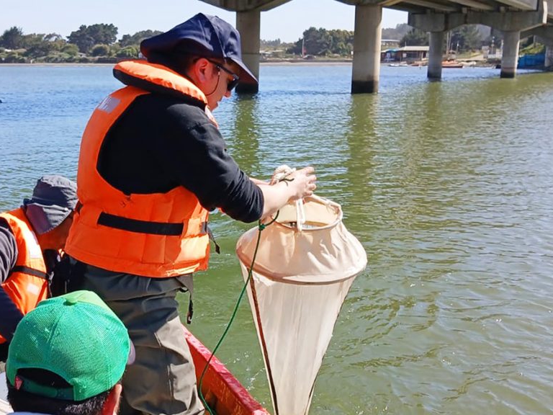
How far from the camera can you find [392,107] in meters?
30.6

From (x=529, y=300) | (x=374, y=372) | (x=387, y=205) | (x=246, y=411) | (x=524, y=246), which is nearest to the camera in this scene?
(x=246, y=411)

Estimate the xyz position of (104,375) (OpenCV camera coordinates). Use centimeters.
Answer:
(-56, 54, 199)

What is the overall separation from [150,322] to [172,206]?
0.56 metres

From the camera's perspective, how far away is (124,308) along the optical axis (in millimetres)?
2824

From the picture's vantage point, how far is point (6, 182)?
1337 centimetres

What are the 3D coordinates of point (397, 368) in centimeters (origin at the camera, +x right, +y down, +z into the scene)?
(114, 152, 590)

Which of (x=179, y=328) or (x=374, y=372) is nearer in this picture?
(x=179, y=328)

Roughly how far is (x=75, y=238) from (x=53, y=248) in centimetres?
96

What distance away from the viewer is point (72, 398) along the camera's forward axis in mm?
1935

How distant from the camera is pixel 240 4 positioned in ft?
127

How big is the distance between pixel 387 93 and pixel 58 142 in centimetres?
2669

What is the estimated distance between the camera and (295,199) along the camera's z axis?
122 inches

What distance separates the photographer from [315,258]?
3.12 m

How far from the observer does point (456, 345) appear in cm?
626

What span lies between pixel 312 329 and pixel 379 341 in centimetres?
310

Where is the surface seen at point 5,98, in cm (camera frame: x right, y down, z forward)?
(-1643, -661, 3722)

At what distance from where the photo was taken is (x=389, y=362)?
601cm

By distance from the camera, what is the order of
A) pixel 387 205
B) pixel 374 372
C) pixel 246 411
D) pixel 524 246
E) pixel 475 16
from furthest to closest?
pixel 475 16, pixel 387 205, pixel 524 246, pixel 374 372, pixel 246 411

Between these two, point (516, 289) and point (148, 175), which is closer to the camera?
point (148, 175)

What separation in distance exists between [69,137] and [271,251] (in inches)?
735

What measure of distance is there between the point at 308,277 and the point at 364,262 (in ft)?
1.20

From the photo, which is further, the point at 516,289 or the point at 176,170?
the point at 516,289
